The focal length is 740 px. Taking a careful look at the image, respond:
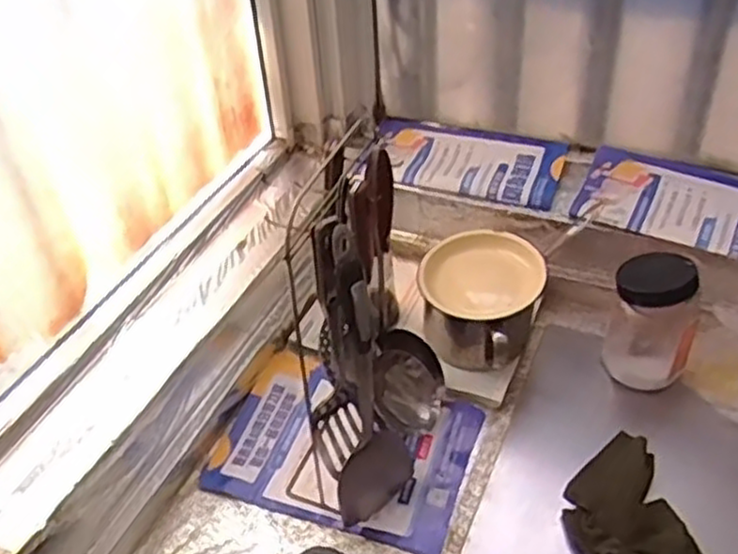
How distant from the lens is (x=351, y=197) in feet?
2.023

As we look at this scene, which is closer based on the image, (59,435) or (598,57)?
(59,435)

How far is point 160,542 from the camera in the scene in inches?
30.60

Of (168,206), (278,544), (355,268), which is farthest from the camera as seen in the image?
(168,206)

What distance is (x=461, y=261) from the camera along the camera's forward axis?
93.6 cm

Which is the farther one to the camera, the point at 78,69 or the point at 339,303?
the point at 78,69

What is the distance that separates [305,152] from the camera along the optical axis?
1115 mm

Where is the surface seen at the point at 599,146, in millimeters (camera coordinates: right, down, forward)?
(308, -174, 996)

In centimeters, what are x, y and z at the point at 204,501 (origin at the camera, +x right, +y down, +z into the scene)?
(-18.0, 24.5, 81.3)

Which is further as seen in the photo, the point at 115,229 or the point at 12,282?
the point at 115,229

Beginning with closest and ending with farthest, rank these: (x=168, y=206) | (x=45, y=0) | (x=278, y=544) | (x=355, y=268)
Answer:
1. (x=355, y=268)
2. (x=45, y=0)
3. (x=278, y=544)
4. (x=168, y=206)

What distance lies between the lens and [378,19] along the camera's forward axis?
41.76 inches

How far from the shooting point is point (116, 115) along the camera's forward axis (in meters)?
0.788

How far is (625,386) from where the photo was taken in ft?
2.963

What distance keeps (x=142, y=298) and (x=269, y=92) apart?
36.5 centimetres

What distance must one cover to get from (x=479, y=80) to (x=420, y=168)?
15.8 cm

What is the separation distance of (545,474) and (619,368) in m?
0.172

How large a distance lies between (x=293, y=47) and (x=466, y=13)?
0.791 feet

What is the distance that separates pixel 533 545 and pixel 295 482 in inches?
10.34

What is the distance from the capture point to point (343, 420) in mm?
762

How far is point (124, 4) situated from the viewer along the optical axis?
0.765 metres

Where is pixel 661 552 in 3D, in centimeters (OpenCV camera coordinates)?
(28.3, 26.7, 72.1)

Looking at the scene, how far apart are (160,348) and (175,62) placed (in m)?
0.325
